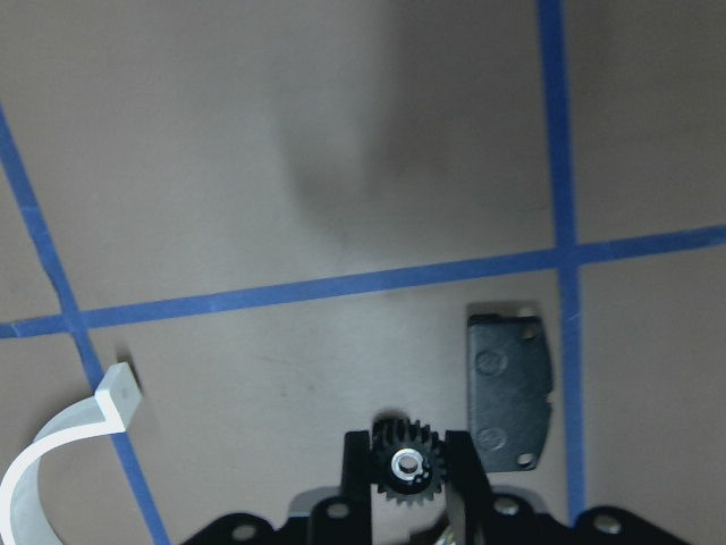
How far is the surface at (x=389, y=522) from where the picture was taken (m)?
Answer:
Depth: 0.108 metres.
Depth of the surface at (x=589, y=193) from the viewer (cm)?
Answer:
23.6 centimetres or so.
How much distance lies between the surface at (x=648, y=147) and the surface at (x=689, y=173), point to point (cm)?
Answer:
That's roughly 2.3 centimetres.
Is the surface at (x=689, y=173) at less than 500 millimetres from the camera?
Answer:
Yes
